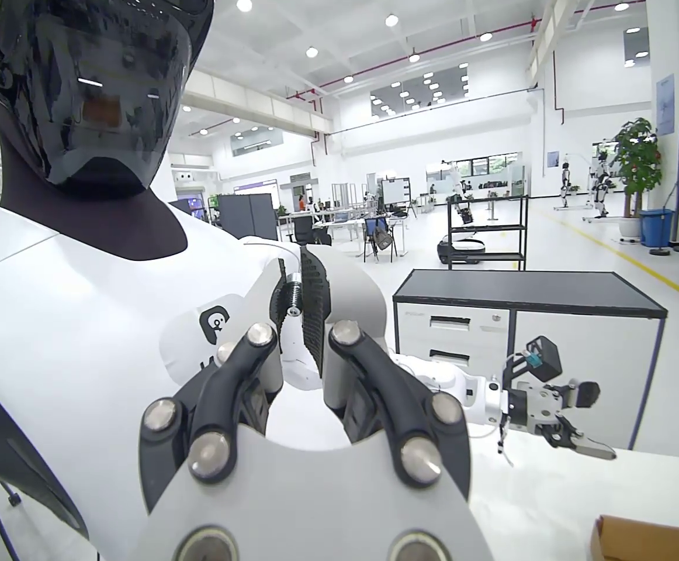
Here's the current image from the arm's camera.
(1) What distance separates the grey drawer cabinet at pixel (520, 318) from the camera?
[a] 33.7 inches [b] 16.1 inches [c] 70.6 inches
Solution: [a]
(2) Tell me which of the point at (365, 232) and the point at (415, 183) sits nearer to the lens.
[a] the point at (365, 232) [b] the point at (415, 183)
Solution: [a]
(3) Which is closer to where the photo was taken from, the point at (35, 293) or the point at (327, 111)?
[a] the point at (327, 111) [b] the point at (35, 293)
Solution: [b]
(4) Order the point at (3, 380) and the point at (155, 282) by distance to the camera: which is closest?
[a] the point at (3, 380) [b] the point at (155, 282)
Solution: [a]
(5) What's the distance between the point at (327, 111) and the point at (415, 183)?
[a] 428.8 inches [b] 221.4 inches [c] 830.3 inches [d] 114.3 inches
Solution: [d]
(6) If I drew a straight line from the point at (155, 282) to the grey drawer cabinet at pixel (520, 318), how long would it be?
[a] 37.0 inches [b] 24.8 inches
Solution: [a]
